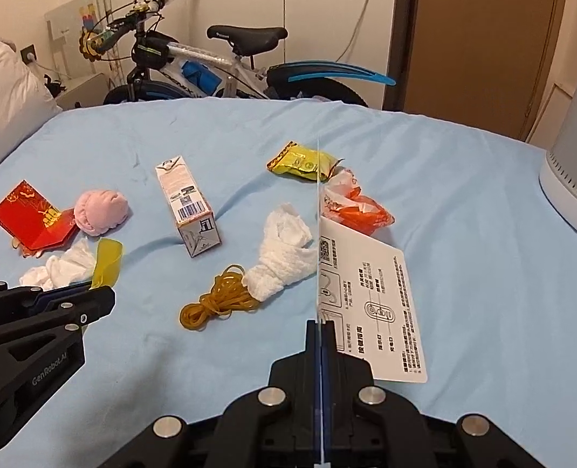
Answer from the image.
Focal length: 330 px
| the point at 185,288 depth from viewpoint (mm) | 309 |
| sensor-to-point at 90,200 distance (mm) | 351 |
| camera depth of the point at 479,406 (mm) | 206 |
| farther item, the point at 158,295 vs the point at 66,426 | point at 158,295 |
